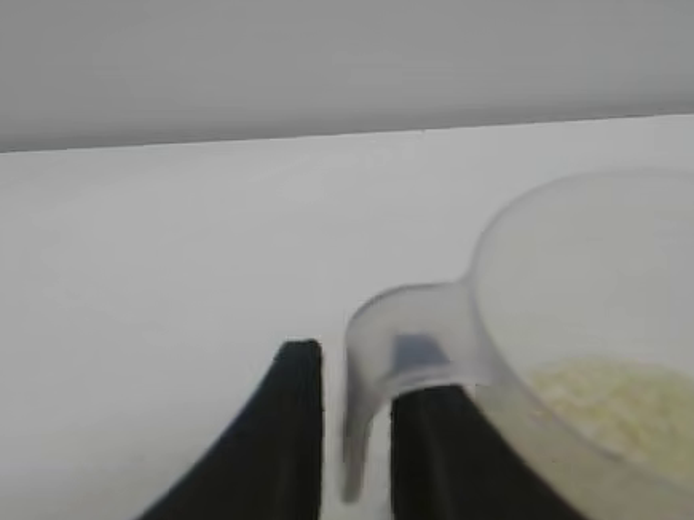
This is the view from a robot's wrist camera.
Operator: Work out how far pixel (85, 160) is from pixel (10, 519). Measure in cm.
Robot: 14.4
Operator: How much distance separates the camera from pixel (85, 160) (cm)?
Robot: 28.5
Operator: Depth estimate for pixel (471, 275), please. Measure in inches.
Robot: 9.5
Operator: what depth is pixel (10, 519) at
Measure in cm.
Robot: 17.3
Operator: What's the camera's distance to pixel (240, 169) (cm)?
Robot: 28.5
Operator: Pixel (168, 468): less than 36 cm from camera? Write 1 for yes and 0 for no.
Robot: 1
